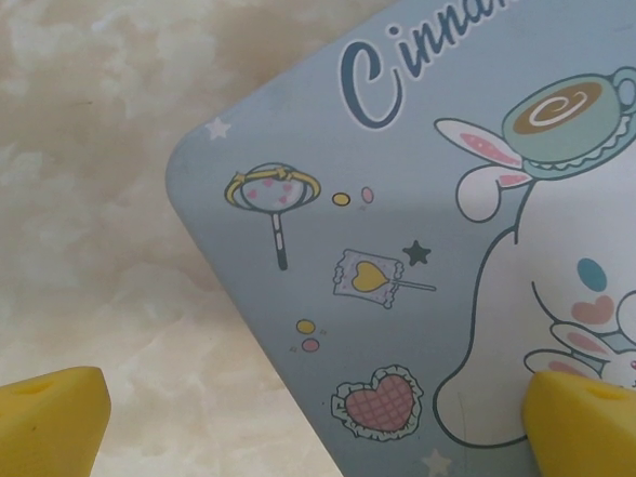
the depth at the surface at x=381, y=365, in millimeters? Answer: About 103 millimeters
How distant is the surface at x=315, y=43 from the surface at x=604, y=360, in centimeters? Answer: About 16.1 centimeters
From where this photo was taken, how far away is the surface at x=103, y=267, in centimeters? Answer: About 17.6 centimeters
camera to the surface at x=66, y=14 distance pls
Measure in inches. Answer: About 7.7 inches
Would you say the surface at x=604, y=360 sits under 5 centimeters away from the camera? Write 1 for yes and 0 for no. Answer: 0
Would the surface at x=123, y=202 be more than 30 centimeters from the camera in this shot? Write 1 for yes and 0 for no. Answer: 0
